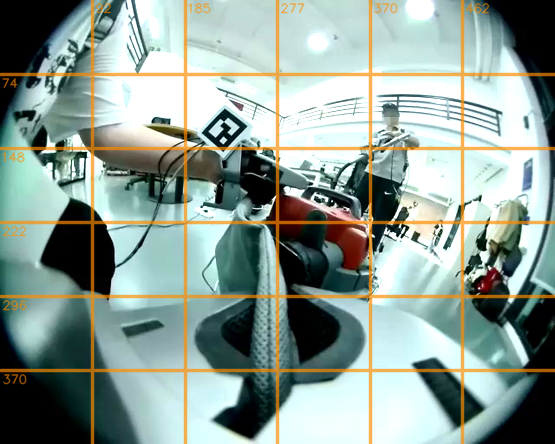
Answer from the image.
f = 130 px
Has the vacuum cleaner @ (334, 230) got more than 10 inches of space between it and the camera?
no

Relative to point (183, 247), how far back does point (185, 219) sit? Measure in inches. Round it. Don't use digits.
twelve inches

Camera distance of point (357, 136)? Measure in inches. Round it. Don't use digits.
one hundred twenty-three inches

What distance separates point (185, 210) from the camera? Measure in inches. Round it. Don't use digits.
forty-four inches

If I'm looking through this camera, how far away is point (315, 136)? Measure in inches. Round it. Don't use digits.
one hundred sixty-two inches

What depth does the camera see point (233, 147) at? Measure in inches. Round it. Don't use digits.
seven inches

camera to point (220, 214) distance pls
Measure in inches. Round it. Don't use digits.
fifty inches

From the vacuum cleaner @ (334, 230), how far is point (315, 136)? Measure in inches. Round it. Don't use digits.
one hundred ninety-nine inches

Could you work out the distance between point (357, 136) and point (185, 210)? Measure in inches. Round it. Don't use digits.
one hundred seventy-three inches

